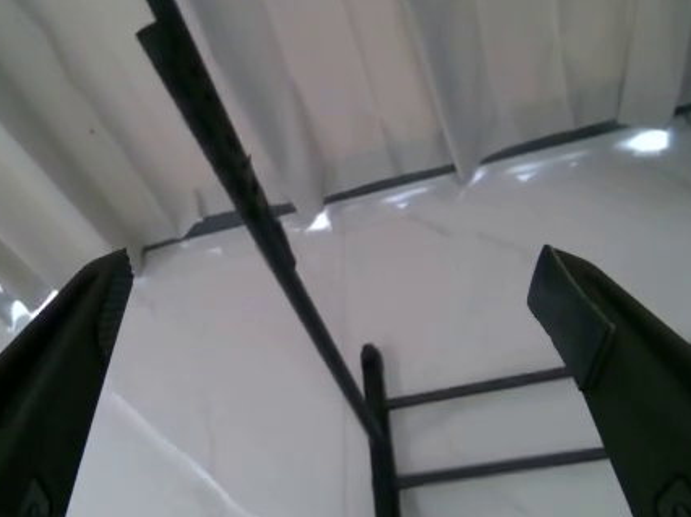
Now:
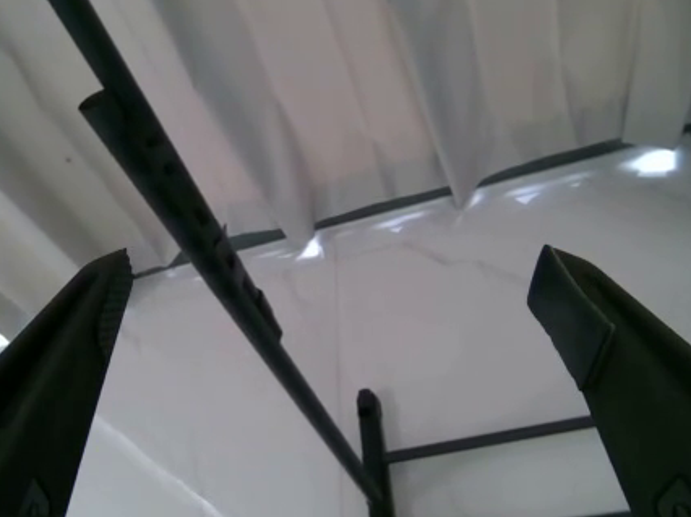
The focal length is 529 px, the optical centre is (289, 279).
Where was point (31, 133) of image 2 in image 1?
[59, 105]
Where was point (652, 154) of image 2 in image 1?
[646, 135]
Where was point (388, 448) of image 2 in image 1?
[389, 395]
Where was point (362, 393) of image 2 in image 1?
[365, 347]
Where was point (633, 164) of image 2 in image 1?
[628, 144]
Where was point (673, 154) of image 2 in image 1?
[666, 135]
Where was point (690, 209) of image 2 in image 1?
[679, 185]
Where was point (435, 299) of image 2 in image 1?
[437, 266]
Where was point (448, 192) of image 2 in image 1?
[452, 169]
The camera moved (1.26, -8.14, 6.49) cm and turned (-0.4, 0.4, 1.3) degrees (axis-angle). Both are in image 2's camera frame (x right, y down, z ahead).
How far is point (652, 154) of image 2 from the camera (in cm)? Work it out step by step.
Same point in image 1: (646, 135)
Lens distortion: small
Corrected for the turn = (646, 135) rotated by (0.4, -0.4, -1.3) degrees = (638, 124)
Parallax in y = 124 - 154 = -30 px
Pixels from centre = 124 - 279 = -155 px
Depth = (focal length * move down - pixels from centre * move ahead) / parallax = (529 * (-8.14) - (-155) * 6.49) / (-30) = (-4306.06 - (-1005.95)) / (-30) = -3300.11 / (-30) = 110.0 cm
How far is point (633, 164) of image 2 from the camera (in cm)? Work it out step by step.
Same point in image 1: (628, 144)
Lens distortion: small
Corrected for the turn = (628, 144) rotated by (0.4, -0.4, -1.3) degrees = (620, 133)
Parallax in y = 133 - 164 = -31 px
Pixels from centre = 133 - 279 = -146 px
Depth = (focal length * move down - pixels from centre * move ahead) / parallax = (529 * (-8.14) - (-146) * 6.49) / (-31) = (-4306.06 - (-947.54)) / (-31) = -3358.52 / (-31) = 108.3 cm
